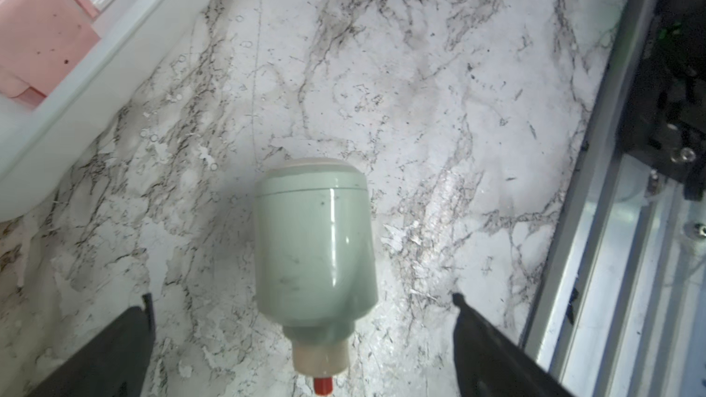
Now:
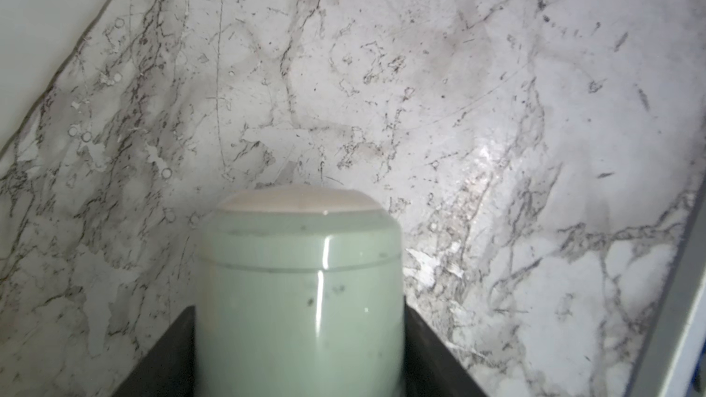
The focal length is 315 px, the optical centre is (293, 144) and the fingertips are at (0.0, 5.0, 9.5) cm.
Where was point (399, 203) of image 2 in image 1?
[379, 193]
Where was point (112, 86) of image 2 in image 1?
[175, 103]
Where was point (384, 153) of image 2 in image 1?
[369, 158]
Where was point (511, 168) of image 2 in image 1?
[451, 172]
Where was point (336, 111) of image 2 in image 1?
[336, 129]
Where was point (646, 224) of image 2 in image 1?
[536, 211]
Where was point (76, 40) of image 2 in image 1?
[154, 68]
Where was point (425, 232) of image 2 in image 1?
[396, 213]
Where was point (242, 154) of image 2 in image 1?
[269, 155]
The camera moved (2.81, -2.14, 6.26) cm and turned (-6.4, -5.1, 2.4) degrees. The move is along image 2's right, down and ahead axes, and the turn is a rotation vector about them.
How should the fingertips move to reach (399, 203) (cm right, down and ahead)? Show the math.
Same point in image 1: (379, 193)
Lens distortion: small
Corrected for the turn = (379, 193) rotated by (6.4, 5.1, -2.4) degrees = (410, 154)
Disparity in y = 154 - 203 = -49 px
Pixels from centre = 154 - 144 = 10 px
Depth = (focal length × move down - pixels from centre × move ahead) / disparity = (315 × (-2.14) - 10 × 6.26) / (-49) = (-674.1 - 62.6) / (-49) = -736.7 / (-49) = 15.0 cm
Right of the camera = (x - centre x) × depth / focal length = (399 - 293) × 15.0 / 315 = 5.0 cm
Down from the camera = (y - centre y) × depth / focal length = (203 - 144) × 15.0 / 315 = 2.8 cm
Offset = (right, down, depth) - fingertips = (5.0, 2.8, 15.0) - (0.0, 5.0, 9.5) = (5.0, -2.2, 5.5) cm
Between the fingers? no
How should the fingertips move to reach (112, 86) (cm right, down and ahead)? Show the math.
Same point in image 1: (175, 103)
Lens distortion: small
Corrected for the turn = (175, 103) rotated by (6.4, 5.1, -2.4) degrees = (202, 73)
Disparity in x = 202 - 112 = 90 px
Pixels from centre = 202 - 293 = -91 px
Depth = (focal length × move right - pixels from centre × move ahead) / disparity = (315 × 2.81 - (-91) × 6.26) / 90 = (885.15 - (-569.66)) / 90 = 1454.81 / 90 = 16.2 cm
Right of the camera ≈ -9.4 cm
Down from the camera ≈ -2.8 cm
Offset = (right, down, depth) - fingertips = (-9.4, -2.8, 16.2) - (0.0, 5.0, 9.5) = (-9.4, -7.8, 6.7) cm
Between the fingers? no
